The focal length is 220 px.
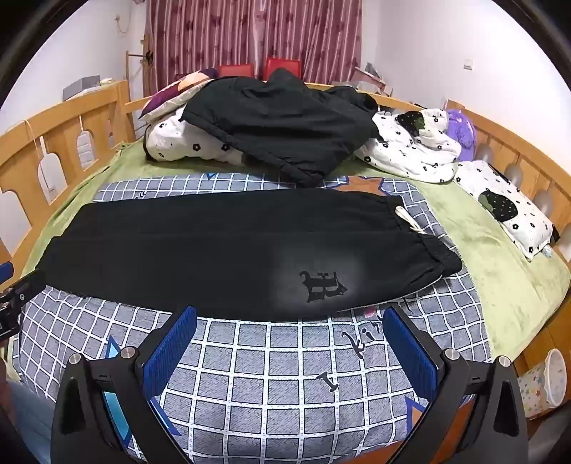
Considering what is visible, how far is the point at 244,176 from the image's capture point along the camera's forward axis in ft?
1.875

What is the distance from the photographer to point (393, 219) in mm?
459

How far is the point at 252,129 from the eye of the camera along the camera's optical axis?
51.7 centimetres

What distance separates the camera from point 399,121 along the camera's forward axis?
91.8cm

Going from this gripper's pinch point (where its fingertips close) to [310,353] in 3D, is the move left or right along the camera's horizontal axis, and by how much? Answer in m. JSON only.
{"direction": "right", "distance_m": 0.025}

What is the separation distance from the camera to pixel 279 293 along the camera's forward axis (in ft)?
1.019

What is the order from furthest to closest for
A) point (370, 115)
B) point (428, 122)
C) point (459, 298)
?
point (428, 122) > point (370, 115) > point (459, 298)

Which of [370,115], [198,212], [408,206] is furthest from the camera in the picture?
[370,115]

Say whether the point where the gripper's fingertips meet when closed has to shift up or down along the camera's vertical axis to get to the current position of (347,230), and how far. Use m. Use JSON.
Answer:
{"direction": "up", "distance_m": 0.062}

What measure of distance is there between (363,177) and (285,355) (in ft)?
1.749

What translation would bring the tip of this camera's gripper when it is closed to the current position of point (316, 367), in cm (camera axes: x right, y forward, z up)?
(3.2, 11.6, -12.0)

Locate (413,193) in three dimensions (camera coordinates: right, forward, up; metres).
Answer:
(0.348, 0.541, 0.140)

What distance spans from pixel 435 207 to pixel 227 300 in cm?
63.7

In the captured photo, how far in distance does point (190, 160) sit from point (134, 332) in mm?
635

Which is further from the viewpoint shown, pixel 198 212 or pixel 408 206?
pixel 408 206

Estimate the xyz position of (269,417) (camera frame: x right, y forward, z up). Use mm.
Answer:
(-23, 192, -199)

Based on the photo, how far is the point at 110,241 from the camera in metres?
0.350

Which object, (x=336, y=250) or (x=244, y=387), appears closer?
(x=244, y=387)

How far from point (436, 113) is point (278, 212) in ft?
3.824

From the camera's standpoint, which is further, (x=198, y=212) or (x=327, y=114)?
(x=327, y=114)

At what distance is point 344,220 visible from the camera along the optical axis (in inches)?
18.00

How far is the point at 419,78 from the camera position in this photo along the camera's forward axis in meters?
1.206

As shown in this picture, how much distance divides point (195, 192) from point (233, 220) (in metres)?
0.184

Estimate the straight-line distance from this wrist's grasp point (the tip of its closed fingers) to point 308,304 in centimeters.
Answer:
18.2

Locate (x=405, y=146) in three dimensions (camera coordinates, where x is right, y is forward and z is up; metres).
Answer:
(0.528, 0.838, 0.445)

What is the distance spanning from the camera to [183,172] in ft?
2.056

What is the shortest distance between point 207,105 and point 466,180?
1090mm
